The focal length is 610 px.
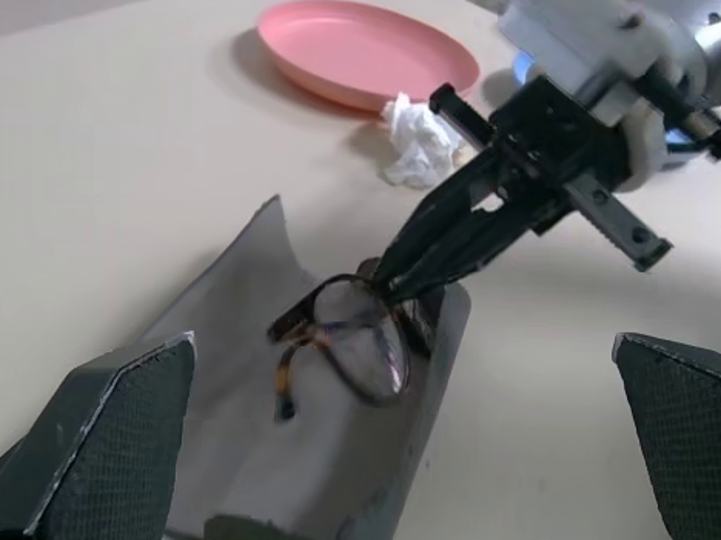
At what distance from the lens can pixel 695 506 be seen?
78 mm

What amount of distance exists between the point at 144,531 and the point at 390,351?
0.183m

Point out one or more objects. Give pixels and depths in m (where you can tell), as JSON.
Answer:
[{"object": "glasses", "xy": [358, 340]}, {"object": "crumpled white tissue", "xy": [415, 140], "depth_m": 0.399}, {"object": "case", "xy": [305, 483], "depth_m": 0.222}, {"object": "pink plate", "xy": [365, 53], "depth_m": 0.549}]

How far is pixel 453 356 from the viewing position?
27.8 cm

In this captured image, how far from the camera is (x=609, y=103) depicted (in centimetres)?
22.4

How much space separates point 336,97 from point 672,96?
275 mm

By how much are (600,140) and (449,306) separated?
100 mm

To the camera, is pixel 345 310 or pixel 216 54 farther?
pixel 216 54

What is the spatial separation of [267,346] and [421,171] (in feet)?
0.609

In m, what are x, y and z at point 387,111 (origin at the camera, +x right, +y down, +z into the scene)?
(0.018, -0.108, 0.423)

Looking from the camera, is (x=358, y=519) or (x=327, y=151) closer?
(x=358, y=519)

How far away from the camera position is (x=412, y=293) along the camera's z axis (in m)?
0.249

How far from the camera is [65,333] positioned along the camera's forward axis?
0.823 ft

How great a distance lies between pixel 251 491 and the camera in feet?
0.708

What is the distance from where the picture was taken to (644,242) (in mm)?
210

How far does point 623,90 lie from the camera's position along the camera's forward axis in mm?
223

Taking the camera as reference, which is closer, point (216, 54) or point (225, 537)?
point (225, 537)

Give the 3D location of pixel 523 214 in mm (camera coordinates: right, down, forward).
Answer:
(61, -21, 230)
